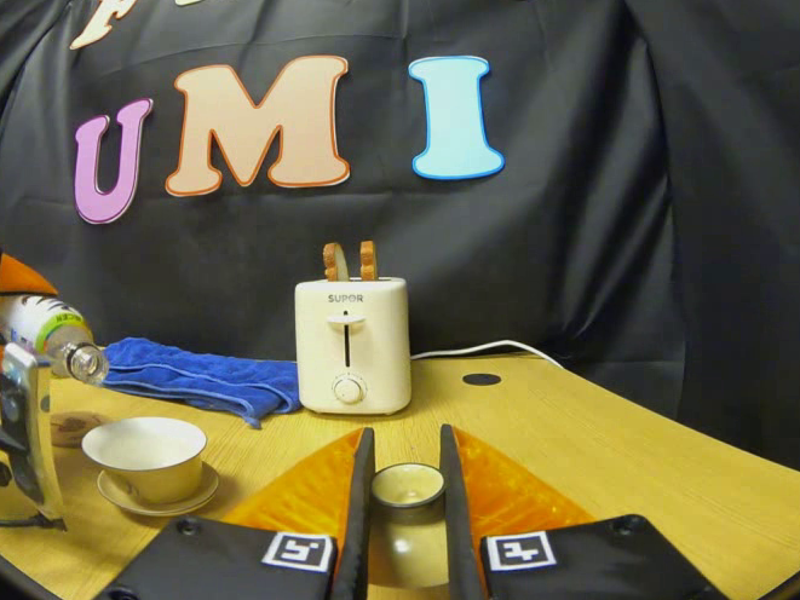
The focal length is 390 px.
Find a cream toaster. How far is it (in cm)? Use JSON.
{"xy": [351, 345], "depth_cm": 41.3}
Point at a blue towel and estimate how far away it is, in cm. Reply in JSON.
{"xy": [194, 381], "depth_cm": 41.9}
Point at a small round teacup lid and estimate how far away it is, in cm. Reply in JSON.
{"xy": [408, 496], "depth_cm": 10.2}
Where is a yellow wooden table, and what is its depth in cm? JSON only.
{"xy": [605, 448], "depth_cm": 28.8}
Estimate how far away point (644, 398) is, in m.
0.607
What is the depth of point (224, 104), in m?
0.685
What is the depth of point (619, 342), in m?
0.658
